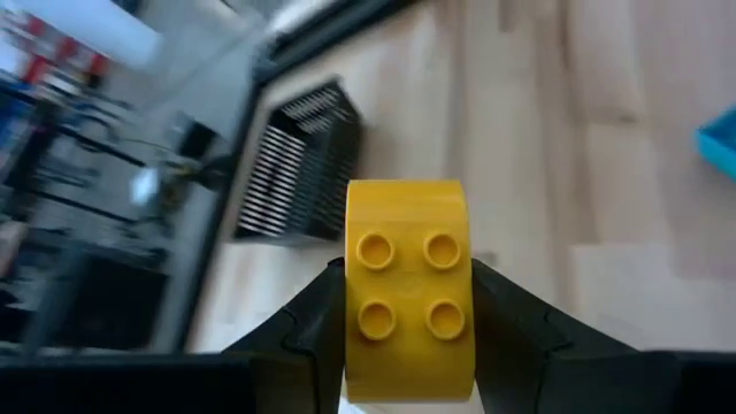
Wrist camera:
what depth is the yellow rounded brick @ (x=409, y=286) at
I'd estimate 8.9 cm.
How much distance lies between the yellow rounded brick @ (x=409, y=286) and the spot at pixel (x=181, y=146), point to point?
Just about 328.7 cm.
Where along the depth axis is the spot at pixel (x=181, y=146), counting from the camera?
295.2 cm, roughly.
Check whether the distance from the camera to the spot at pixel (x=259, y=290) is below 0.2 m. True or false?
False.
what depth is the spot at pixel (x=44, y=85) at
Close to 331.6 cm.
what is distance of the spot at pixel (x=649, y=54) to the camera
Its depth is about 22.0 cm.
